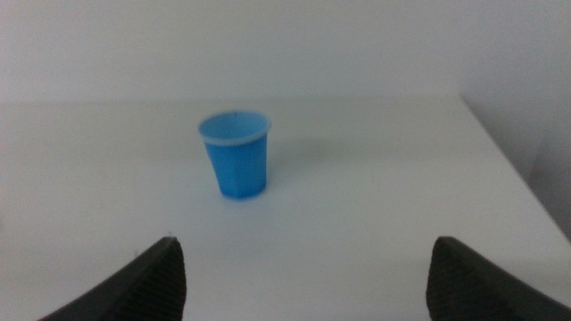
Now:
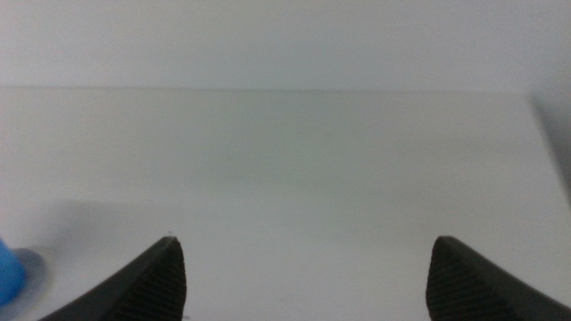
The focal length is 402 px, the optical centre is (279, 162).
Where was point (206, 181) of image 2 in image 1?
[156, 158]
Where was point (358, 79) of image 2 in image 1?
[303, 85]
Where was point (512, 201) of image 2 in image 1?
[443, 159]
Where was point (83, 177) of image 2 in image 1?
[31, 161]
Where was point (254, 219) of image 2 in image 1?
[202, 181]
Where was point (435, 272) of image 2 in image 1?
on the gripper
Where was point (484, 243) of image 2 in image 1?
[419, 187]
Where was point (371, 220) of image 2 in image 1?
[315, 176]
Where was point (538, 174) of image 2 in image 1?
[464, 141]
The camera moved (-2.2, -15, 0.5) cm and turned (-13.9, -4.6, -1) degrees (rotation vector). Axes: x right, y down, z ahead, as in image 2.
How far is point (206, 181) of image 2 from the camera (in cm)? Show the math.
In image 1: (156, 158)
Lens distortion: small
Without the rotation = (156, 158) rotated by (13.9, 4.6, 1) degrees = (188, 57)
Parallax in y = 57 - 181 = -124 px
Pixels from centre = 57 - 162 = -105 px
Depth = (focal length * move down - pixels from centre * move ahead) / parallax = (402 * (-15) - (-105) * 0.5) / (-124) = (-6030 - (-52.5)) / (-124) = -5977.5 / (-124) = 48.2 cm
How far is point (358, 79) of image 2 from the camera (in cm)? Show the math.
In image 1: (303, 85)
Lens distortion: small
Without the rotation = (303, 85) rotated by (13.9, 4.6, 1) degrees = (341, -24)
Parallax in y = -24 - 79 = -103 px
Pixels from centre = -24 - 162 = -186 px
Depth = (focal length * move down - pixels from centre * move ahead) / parallax = (402 * (-15) - (-186) * 0.5) / (-103) = (-6030 - (-93)) / (-103) = -5937 / (-103) = 57.6 cm
